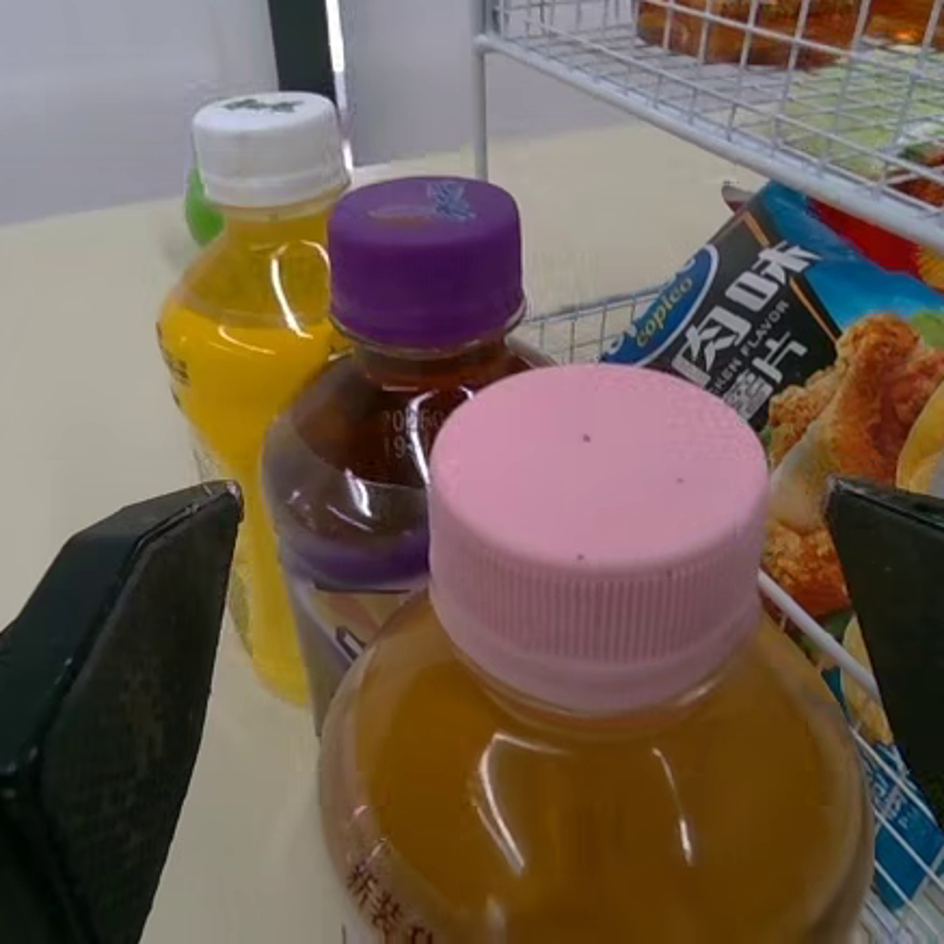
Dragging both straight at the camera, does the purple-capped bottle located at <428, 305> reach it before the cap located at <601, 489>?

No

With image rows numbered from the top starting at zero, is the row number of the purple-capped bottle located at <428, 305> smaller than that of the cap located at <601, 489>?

Yes

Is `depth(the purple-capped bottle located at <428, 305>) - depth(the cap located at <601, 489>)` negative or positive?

Positive

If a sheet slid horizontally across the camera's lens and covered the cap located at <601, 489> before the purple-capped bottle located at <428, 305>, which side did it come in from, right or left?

Right

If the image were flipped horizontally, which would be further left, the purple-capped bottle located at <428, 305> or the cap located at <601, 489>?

The cap

